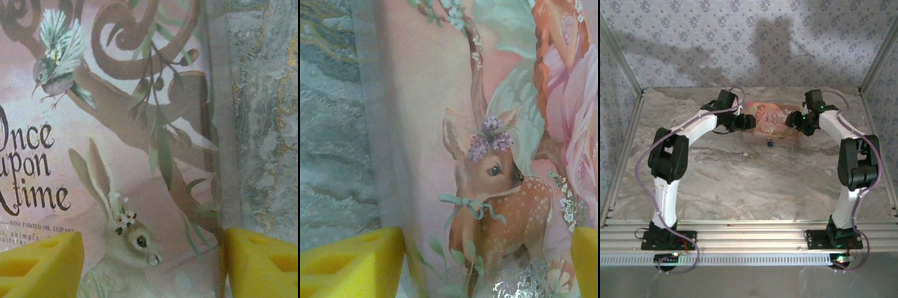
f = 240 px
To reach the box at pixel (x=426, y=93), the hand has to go left.
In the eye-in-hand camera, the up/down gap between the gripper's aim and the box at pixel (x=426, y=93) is 2.2 inches up.
